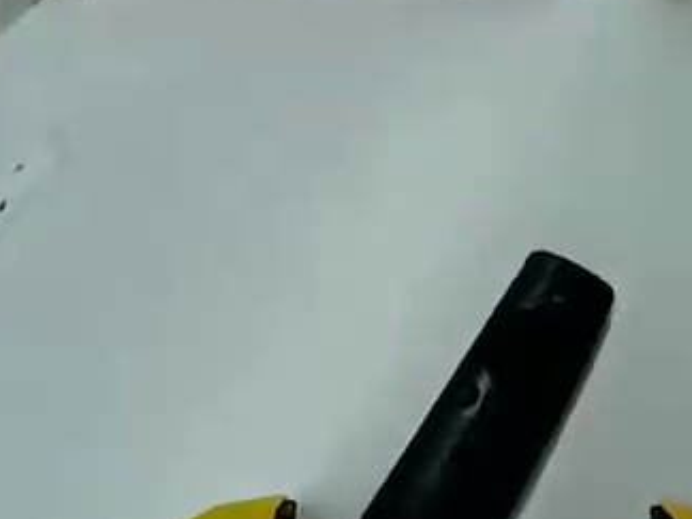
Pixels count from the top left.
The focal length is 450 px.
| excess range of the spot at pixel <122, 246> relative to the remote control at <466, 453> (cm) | 8 |
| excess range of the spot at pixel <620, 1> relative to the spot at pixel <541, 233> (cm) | 14 |
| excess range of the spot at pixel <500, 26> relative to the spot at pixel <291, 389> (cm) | 13 |
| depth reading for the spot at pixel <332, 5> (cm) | 32 |
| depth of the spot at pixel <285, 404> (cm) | 15 |
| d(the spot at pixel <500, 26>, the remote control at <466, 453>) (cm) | 29 |
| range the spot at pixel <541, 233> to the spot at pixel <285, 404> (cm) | 13 |
